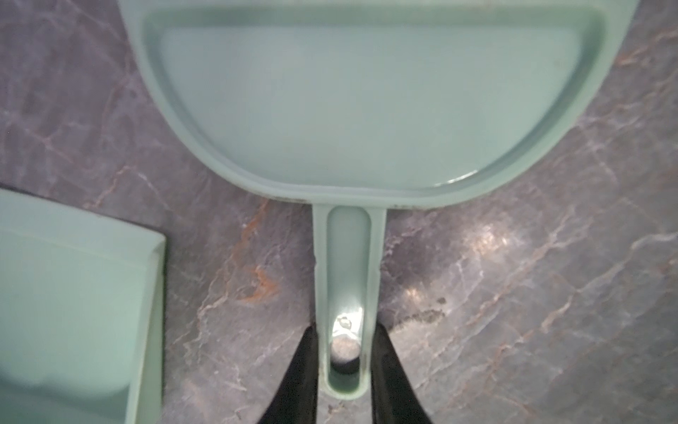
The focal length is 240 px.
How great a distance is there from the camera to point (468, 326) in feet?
0.30

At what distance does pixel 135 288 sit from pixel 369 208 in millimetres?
104

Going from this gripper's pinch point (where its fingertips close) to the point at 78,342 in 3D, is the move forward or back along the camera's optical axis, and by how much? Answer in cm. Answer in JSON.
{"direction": "forward", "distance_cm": 2.0}

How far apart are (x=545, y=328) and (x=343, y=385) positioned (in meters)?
0.08

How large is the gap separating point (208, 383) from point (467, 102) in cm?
15.5

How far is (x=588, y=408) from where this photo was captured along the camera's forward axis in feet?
0.32

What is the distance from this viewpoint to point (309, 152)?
2.78 inches

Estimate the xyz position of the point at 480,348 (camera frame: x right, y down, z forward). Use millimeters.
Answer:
(54, 53, 94)

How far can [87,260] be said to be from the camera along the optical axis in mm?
98

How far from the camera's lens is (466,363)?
0.317 feet

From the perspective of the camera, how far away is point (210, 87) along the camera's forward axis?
0.07 metres

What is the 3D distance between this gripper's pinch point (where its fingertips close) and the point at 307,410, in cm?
2.8

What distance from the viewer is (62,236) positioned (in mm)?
95

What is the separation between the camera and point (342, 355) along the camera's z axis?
0.10m

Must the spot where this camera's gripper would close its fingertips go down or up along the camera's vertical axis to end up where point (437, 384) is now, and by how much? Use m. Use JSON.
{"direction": "down", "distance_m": 0.022}

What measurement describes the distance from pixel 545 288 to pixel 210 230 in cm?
12.2

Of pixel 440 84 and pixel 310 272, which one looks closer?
pixel 440 84

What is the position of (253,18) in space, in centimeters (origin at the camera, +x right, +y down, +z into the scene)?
(-2.4, -4.6, 6.3)

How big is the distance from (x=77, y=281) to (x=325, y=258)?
11.1 centimetres

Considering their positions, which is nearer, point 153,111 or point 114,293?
point 153,111

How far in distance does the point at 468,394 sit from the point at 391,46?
12.8cm

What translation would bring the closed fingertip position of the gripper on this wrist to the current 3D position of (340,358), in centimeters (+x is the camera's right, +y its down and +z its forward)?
(0.0, 1.0, 0.5)

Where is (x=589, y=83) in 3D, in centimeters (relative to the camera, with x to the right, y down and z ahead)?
(6.3, -2.9, 6.1)

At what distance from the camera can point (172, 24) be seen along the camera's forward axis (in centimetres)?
6.6

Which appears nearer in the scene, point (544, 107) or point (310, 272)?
point (544, 107)
